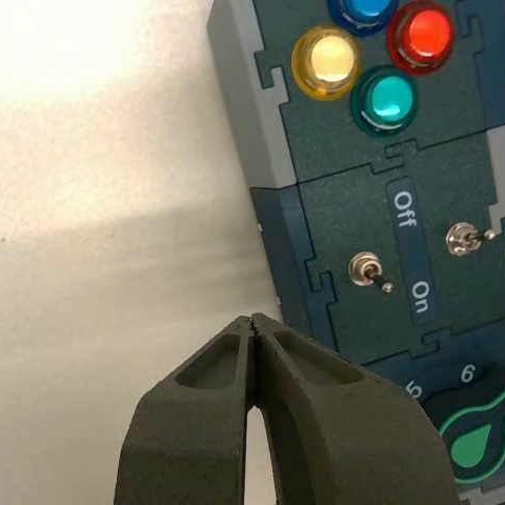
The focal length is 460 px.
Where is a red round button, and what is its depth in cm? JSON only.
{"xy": [419, 31], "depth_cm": 20.2}
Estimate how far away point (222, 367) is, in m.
0.099
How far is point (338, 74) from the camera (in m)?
0.203
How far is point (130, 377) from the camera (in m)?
0.309
